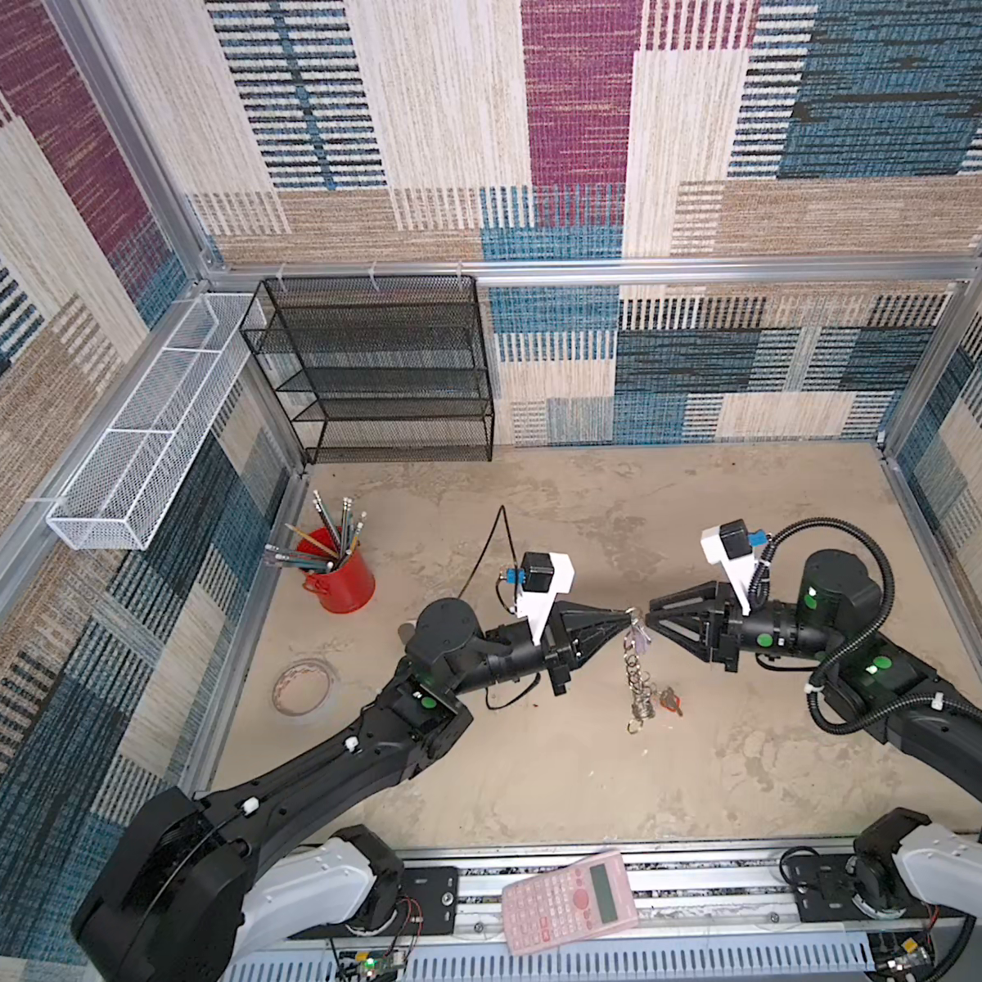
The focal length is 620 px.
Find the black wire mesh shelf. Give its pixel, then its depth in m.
(366, 370), 1.118 m
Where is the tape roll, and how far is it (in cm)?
(300, 686), 93.1 cm
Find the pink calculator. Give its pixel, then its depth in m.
(578, 903), 0.737 m
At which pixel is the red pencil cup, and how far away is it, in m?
(340, 574), 0.941 m
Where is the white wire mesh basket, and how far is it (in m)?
(111, 502), 0.711 m
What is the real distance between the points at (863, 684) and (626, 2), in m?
0.78
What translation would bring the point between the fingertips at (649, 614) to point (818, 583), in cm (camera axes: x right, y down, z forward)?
14.4, -4.8, -11.6
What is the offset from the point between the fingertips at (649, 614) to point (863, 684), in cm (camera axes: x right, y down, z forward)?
18.3, 4.5, -12.2
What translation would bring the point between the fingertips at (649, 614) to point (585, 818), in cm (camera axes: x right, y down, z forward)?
-6.9, 28.8, 11.7
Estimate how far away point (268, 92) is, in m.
0.77
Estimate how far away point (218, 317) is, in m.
0.94
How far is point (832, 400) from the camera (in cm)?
119.5
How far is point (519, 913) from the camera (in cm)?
73.1
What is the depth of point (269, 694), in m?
0.90
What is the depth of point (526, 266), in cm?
99.4
